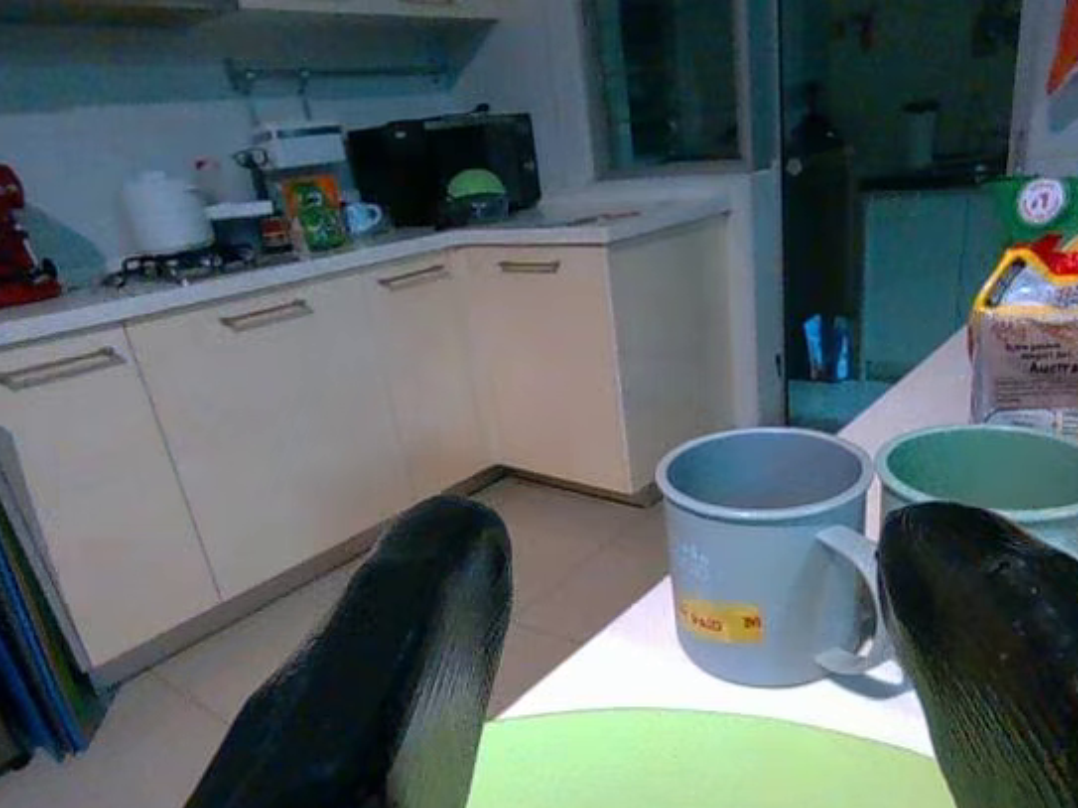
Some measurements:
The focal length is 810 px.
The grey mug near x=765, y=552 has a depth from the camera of 28.4 centimetres.
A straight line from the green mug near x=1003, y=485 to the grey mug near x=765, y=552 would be 11.5 centimetres long.
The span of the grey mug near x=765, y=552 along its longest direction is 10.7 centimetres.
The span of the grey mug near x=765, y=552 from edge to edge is 6.6 centimetres.
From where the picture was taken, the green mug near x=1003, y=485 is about 32.8 centimetres away.
